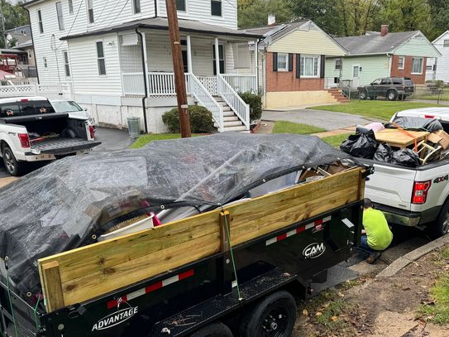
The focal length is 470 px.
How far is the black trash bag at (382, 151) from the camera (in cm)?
715.2
